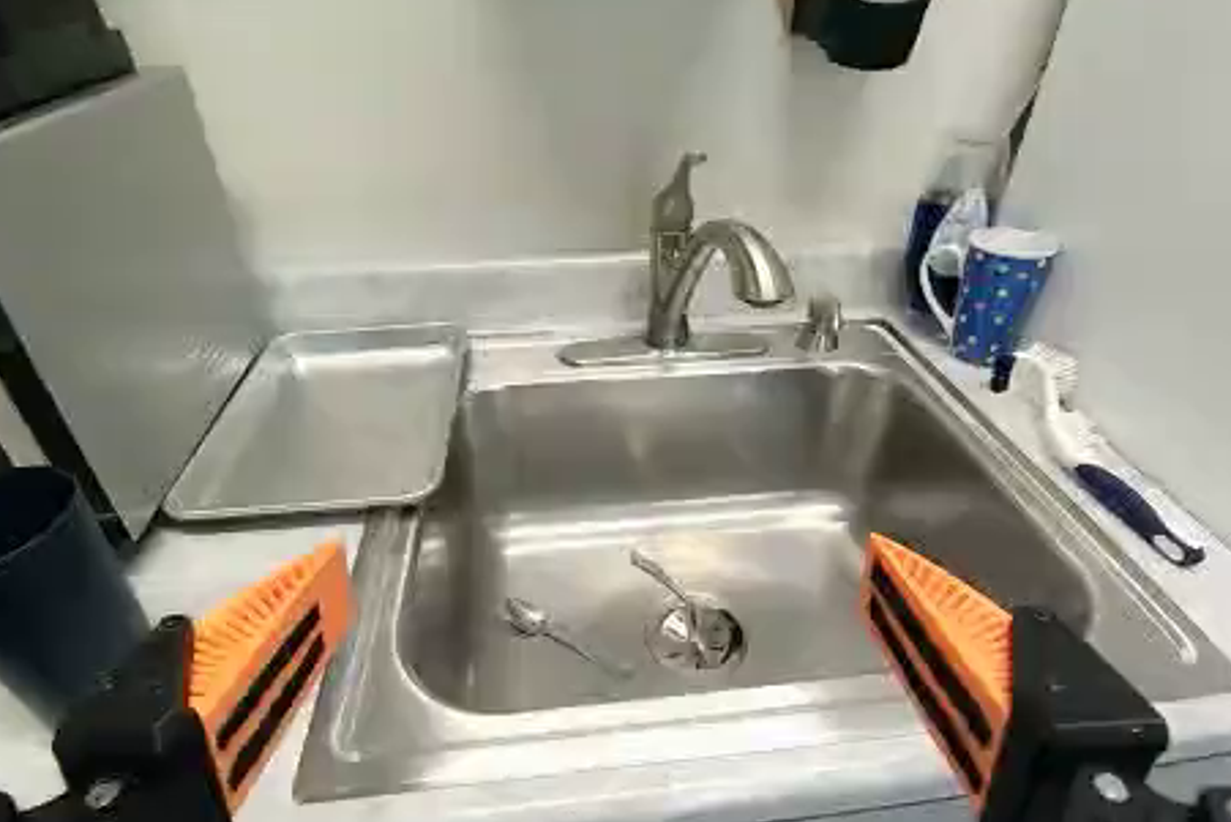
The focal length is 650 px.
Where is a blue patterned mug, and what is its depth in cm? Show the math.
Location: (1008, 293)
Edge pixels: (971, 234), (1023, 327)
Span in the image = sqrt((1023 - 971)^2 + (327 - 234)^2) = 107 px
Real span: about 12.3 cm
Depth = focal length * real span / span in the image = 650 * 12.3 / 107 = 74.7 cm
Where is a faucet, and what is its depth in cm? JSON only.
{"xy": [670, 285], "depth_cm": 73.0}
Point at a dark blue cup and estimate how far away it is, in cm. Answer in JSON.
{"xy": [15, 593], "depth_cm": 33.1}
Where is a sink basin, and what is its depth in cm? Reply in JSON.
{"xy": [847, 476], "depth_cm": 84.1}
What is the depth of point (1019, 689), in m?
0.117
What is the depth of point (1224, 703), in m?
0.433
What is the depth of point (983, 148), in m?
0.761
